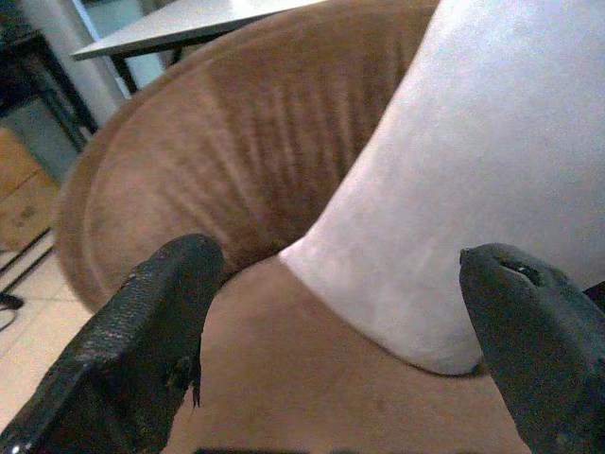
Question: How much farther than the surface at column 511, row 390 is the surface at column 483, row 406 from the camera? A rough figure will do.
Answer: about 349 mm

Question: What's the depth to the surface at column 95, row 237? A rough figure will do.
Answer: about 545 mm

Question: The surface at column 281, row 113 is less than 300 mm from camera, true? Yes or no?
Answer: no

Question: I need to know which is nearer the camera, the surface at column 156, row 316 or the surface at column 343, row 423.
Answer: the surface at column 156, row 316

